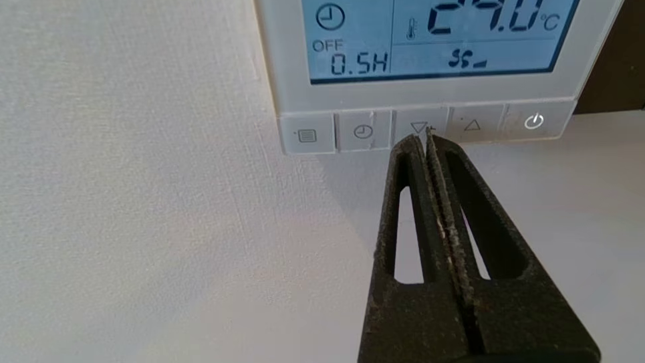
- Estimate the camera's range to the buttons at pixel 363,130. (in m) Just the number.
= 0.114
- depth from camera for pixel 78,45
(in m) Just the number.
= 0.117
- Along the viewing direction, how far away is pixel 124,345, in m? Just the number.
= 0.242
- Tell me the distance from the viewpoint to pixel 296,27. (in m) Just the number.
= 0.091
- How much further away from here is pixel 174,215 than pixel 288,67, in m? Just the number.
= 0.070
